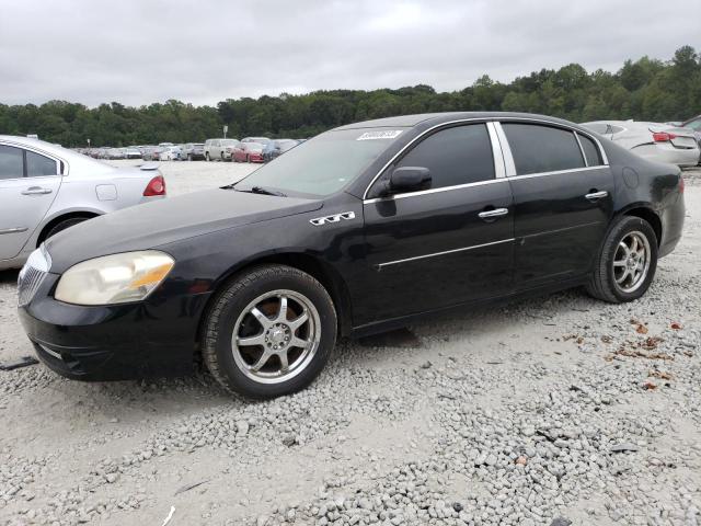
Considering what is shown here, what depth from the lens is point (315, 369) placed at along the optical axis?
319 centimetres

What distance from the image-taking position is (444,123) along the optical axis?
3750mm

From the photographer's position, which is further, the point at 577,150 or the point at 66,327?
the point at 577,150

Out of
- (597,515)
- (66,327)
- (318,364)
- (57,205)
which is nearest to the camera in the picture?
(597,515)

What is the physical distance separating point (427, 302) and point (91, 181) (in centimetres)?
391

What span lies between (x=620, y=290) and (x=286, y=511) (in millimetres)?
3322

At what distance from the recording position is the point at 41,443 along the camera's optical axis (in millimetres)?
2764

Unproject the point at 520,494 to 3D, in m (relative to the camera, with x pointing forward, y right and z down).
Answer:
(2.29, 0.68, 0.93)

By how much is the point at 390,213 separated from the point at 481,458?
145 centimetres

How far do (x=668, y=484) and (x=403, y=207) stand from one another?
1886mm

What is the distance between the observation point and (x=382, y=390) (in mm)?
3207

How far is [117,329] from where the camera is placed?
2715 millimetres

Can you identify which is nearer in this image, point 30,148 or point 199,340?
point 199,340

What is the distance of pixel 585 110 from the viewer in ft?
237

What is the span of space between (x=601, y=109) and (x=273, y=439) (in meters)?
78.4

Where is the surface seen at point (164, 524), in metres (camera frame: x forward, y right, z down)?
(2.18, -0.71, 1.00)

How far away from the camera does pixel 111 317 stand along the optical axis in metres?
2.70

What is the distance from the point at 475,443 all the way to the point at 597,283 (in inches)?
90.5

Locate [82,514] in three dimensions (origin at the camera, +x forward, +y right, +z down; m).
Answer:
(2.24, -1.05, 0.98)

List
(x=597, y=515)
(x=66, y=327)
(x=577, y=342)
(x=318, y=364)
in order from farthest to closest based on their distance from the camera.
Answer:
(x=577, y=342) → (x=318, y=364) → (x=66, y=327) → (x=597, y=515)

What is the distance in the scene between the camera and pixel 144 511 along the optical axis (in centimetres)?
227

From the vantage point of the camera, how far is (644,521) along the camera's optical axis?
211 cm

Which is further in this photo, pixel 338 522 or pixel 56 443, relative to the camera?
pixel 56 443
